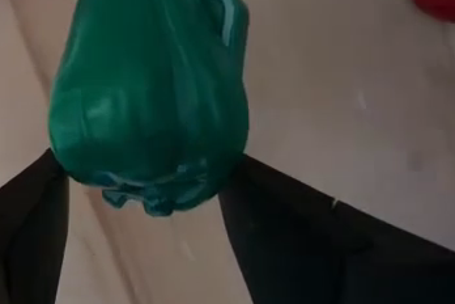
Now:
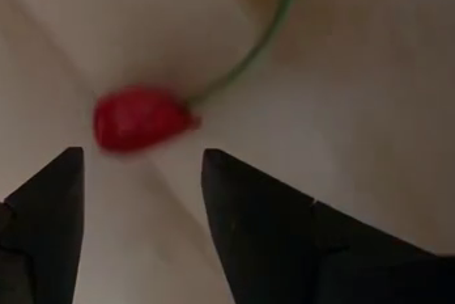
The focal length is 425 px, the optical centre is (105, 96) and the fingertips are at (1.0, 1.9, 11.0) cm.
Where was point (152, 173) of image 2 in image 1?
[447, 55]
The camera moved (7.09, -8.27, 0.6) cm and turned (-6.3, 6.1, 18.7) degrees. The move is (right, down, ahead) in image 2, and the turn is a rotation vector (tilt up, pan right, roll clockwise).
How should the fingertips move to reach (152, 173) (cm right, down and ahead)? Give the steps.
In image 1: (447, 55)
Lens distortion: small
Corrected for the turn = (447, 55) rotated by (6.3, -6.1, -18.7) degrees = (351, -84)
Disparity in y = -84 − 173 = -257 px
Pixels from centre = -84 − 96 = -180 px
Depth = (focal length × move down − pixels from centre × move ahead) / disparity = (425 × (-8.27) − (-180) × 0.6) / (-257) = (-3514.75 − (-108)) / (-257) = -3406.75 / (-257) = 13.3 cm
Right of the camera = (x − centre x) × depth / focal length = (152 − 105) × 13.3 / 425 = 1.5 cm
Down from the camera = (y − centre y) × depth / focal length = (173 − 96) × 13.3 / 425 = 2.4 cm
Offset = (right, down, depth) − fingertips = (1.5, 2.4, 13.3) − (1.0, 1.9, 11.0) = (0.5, 0.5, 2.3) cm
Is that point where the fingertips would close? no
